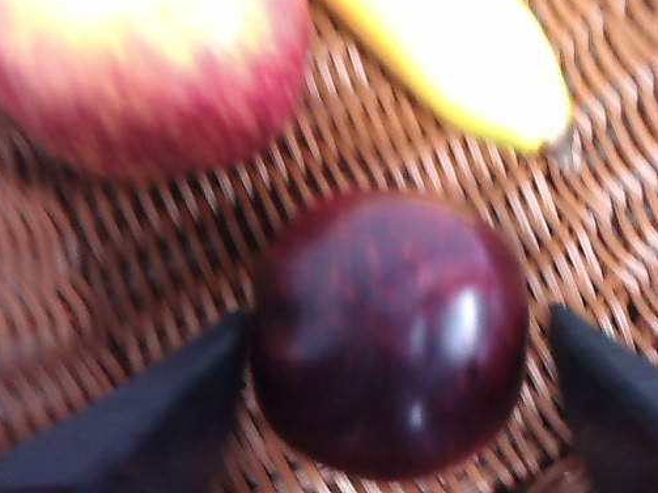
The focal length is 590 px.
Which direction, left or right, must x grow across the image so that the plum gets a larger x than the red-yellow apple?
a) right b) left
a)
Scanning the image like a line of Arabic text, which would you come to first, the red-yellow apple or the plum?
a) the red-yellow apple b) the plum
b)
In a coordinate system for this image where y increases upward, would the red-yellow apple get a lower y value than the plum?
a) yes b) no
b)
